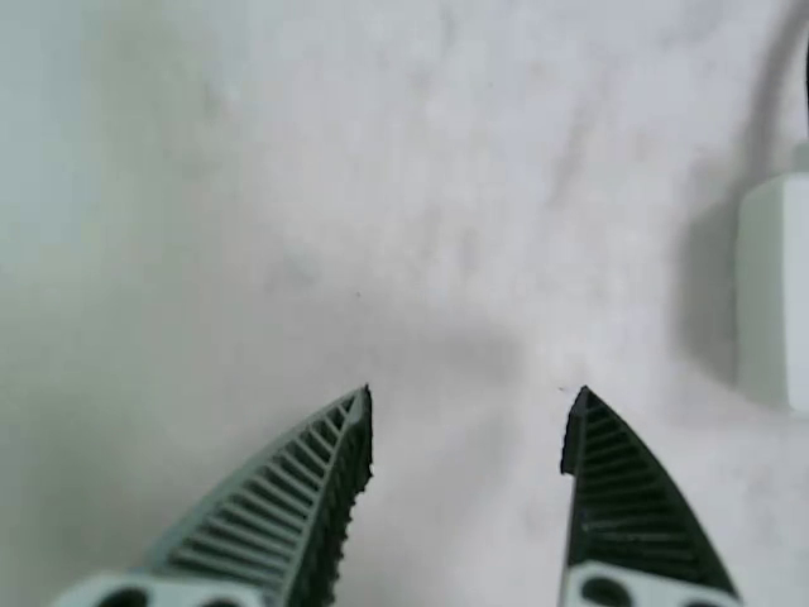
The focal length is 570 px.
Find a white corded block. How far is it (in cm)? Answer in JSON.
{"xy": [774, 215], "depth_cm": 11.9}
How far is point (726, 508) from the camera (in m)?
0.130
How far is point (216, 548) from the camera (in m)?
0.085
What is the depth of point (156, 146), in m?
0.138
